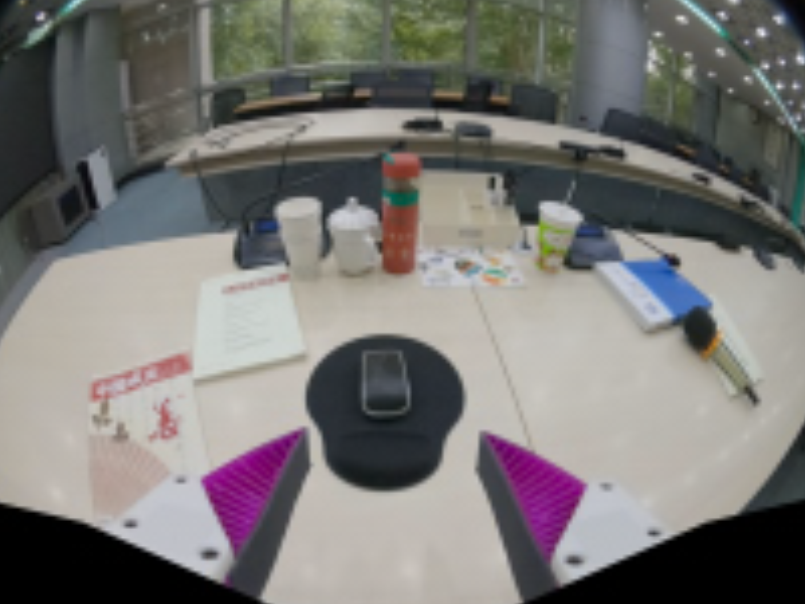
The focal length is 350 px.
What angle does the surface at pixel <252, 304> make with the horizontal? 0 deg.
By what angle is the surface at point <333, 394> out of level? 1 deg.
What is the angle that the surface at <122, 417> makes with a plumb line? 89 deg.
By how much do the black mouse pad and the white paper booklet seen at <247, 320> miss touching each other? 4 centimeters.
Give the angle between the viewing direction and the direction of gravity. 50 deg.
